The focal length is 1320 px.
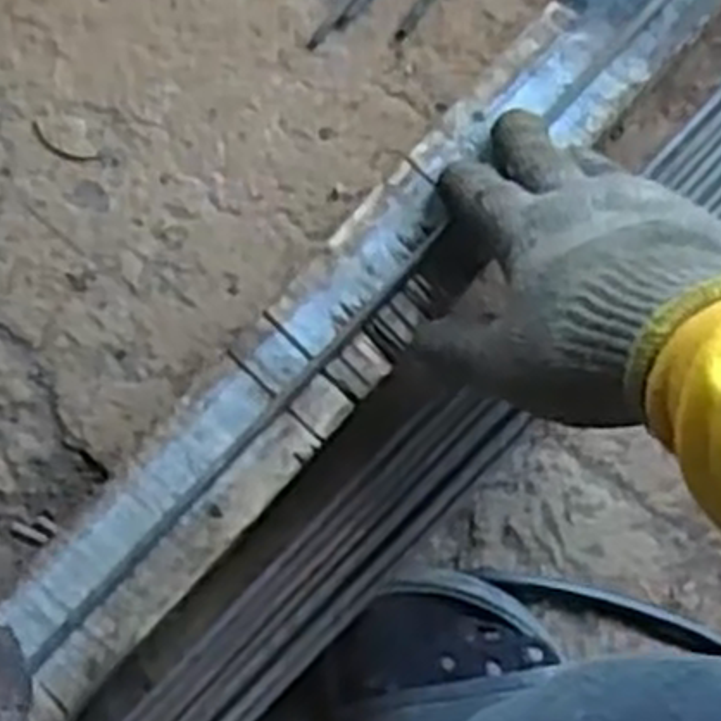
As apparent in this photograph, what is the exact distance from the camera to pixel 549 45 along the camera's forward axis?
1.889ft

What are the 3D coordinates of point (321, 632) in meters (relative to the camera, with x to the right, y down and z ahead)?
(-0.016, 0.113, 0.561)

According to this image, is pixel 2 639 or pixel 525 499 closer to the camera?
pixel 2 639

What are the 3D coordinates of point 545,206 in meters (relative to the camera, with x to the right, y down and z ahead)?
(0.070, -0.058, 0.495)

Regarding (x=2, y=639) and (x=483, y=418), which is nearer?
(x=2, y=639)

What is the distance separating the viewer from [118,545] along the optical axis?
542 millimetres

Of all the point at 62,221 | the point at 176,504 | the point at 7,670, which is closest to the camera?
the point at 7,670

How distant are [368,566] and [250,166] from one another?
7.71 inches

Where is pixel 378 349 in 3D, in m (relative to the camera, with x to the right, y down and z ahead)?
(0.008, -0.005, 0.563)

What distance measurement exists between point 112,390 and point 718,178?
0.291 m

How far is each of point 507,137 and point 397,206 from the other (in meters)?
0.056

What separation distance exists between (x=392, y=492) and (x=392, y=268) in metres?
0.096

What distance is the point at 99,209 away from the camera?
2.025 ft

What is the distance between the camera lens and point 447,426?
57.1cm

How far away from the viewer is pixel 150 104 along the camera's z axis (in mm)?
625

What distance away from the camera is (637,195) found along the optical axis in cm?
48.7

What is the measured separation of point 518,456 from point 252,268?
5.88 inches

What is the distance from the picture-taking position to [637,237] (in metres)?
0.459

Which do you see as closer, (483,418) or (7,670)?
(7,670)

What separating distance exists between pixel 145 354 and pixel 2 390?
0.068m

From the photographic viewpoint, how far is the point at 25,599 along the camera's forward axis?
0.539m

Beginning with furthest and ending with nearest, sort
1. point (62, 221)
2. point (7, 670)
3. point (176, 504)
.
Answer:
point (62, 221) > point (176, 504) > point (7, 670)

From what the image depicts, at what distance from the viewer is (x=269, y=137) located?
0.624 m
